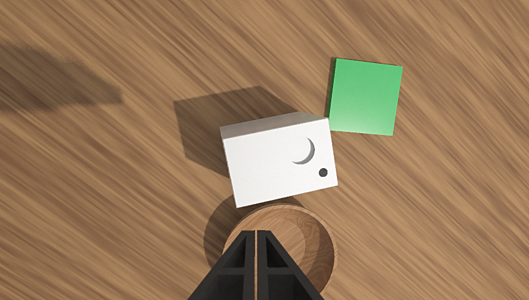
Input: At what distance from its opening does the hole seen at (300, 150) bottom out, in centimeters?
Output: 0.4cm
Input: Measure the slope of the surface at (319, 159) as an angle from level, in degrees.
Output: 0°
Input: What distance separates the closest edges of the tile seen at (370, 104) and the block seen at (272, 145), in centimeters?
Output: 2.0cm
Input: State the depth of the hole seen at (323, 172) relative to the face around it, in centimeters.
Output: 0.9cm
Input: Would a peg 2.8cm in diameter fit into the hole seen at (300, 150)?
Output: no
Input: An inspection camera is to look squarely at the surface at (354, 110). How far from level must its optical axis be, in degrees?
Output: 90°
